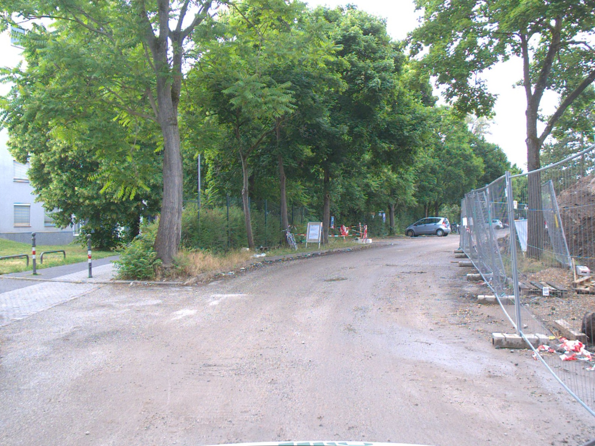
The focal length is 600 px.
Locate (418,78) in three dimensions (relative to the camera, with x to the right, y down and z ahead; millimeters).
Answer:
(3032, -3438, 15019)

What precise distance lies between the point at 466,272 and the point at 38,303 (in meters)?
10.1

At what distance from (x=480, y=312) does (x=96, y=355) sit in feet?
19.5

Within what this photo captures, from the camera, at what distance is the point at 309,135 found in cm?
2430

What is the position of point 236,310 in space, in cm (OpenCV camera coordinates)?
(-102, 140, 1006)

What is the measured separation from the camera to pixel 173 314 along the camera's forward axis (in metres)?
9.66

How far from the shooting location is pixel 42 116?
45.4ft

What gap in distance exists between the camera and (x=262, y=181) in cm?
3128

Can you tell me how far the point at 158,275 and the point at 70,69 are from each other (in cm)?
487

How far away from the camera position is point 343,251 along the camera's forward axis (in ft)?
85.2

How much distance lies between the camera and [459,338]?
25.3 ft

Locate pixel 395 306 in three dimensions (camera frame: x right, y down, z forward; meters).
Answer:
(1.69, 1.37, 10.38)

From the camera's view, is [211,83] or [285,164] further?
[285,164]

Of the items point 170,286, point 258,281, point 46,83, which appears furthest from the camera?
point 46,83

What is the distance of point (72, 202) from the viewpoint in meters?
28.4

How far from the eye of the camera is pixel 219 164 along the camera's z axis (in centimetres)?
2139

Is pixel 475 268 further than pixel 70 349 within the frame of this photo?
Yes

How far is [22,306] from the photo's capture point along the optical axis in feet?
35.4

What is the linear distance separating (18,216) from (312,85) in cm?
3179

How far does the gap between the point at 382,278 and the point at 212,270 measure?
427cm

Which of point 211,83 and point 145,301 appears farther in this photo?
point 211,83

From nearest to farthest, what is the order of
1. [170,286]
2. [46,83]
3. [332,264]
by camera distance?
[170,286]
[46,83]
[332,264]

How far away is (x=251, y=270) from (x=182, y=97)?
5083mm
